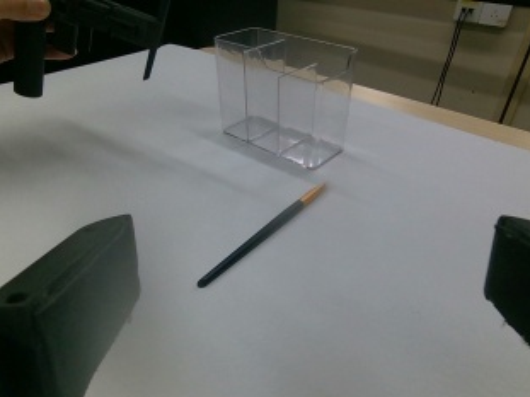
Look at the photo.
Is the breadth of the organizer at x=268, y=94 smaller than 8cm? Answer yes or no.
no

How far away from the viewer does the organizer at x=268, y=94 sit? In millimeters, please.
Maybe 335mm.

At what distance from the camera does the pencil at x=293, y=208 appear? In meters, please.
Its depth is about 0.295m.

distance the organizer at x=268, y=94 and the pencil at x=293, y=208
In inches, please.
Estimated: 4.4in.

